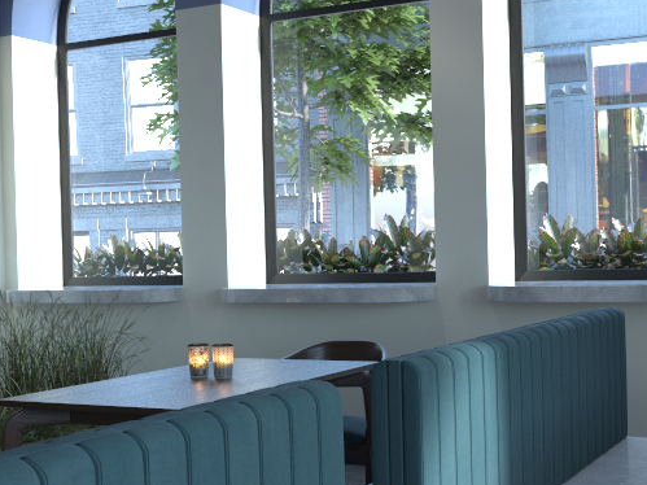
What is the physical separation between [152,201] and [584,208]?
284 cm

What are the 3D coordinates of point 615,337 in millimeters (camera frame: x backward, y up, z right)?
(-4346, -355, 1079)

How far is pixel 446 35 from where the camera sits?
6.21 metres

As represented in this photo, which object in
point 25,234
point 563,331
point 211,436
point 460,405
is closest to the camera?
point 211,436

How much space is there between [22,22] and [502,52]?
325 cm

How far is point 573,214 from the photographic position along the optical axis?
6.42 m

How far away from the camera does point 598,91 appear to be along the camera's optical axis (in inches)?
251

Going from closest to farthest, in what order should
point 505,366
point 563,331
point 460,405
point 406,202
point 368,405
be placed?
point 460,405 < point 505,366 < point 563,331 < point 368,405 < point 406,202

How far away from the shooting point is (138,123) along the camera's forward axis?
7.67 metres

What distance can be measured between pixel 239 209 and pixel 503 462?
4077 mm

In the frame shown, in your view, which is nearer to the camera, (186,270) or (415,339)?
(415,339)

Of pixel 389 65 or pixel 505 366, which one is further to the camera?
pixel 389 65

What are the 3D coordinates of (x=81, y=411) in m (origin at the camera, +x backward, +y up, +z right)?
(-3.61, -0.54, -0.77)

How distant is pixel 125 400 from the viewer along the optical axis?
3.50 metres

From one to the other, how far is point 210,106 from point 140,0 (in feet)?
4.17

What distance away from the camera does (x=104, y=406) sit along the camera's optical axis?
11.1 ft

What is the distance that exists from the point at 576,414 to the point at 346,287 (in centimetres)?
255

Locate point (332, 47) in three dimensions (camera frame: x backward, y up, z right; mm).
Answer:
(-7048, 1188, 52)

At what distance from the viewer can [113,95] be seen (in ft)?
25.5

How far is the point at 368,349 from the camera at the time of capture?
5138 millimetres

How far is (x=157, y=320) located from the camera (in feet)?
23.0

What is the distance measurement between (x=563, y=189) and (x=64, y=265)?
349 cm

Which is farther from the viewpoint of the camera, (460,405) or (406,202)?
(406,202)
